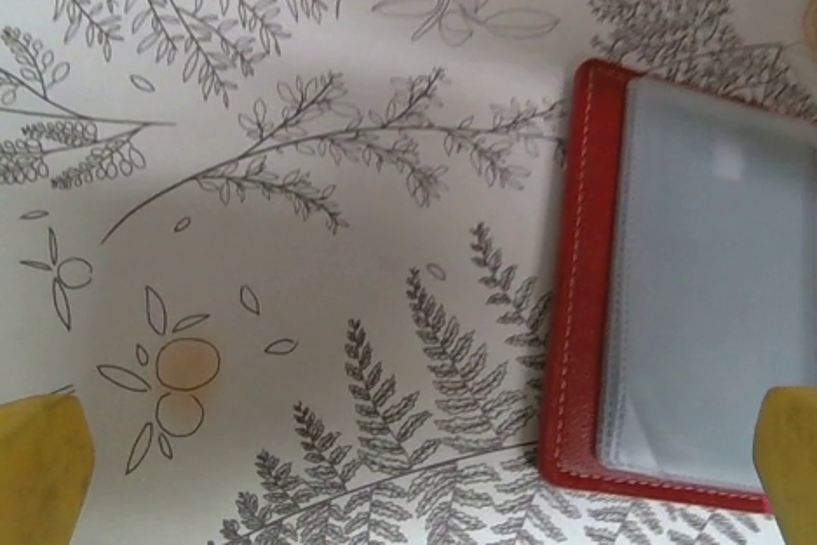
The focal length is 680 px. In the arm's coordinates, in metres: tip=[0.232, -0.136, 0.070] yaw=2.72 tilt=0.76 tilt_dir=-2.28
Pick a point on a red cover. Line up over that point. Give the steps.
Red cover: pixel (567, 460)
Where the gripper would land: (353, 399)
Error right in the picture: about 0.046 m
Error up in the picture: about -0.013 m
Picture right, in the arm's axes = (cos(yaw), sin(yaw)) = (cos(2.72), sin(2.72)) = (-0.912, 0.409)
Picture up, in the arm's axes = (-sin(yaw), cos(yaw)) = (-0.409, -0.912)
Move = error right * picture right + error up * picture up = 0.046 * (-0.912, 0.409) + (-0.013) * (-0.409, -0.912) = (-0.037, 0.031) m
Target = tip + move = (0.232, -0.136) + (-0.037, 0.031) = (0.195, -0.105) m
Distance to move = sqrt((-0.037)^2 + 0.031^2) = 0.048 m
Lined up before the move (within 0.02 m)? 0.048 >= 0.02, so no
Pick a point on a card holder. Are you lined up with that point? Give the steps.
Card holder: pixel (744, 258)
Where the gripper would land: (353, 399)
Error right in the picture: about 0.096 m
Error up in the picture: about 0.032 m
Picture right, in the arm's axes = (cos(yaw), sin(yaw)) = (cos(2.72), sin(2.72)) = (-0.912, 0.409)
Picture up, in the arm's axes = (-sin(yaw), cos(yaw)) = (-0.409, -0.912)
Move = error right * picture right + error up * picture up = 0.096 * (-0.912, 0.409) + 0.032 * (-0.409, -0.912) = (-0.101, 0.010) m
Target = tip + move = (0.232, -0.136) + (-0.101, 0.010) = (0.131, -0.126) m
Distance to move = sqrt((-0.101)^2 + 0.010^2) = 0.101 m
Lined up (within 0.02 m)? 0.101 >= 0.02, so no
